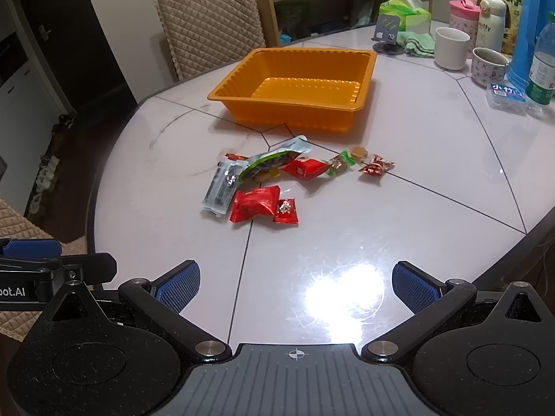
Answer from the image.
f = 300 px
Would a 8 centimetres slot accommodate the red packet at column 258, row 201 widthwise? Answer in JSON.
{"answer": true}

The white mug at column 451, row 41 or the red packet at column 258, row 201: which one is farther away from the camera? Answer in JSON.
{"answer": "white mug"}

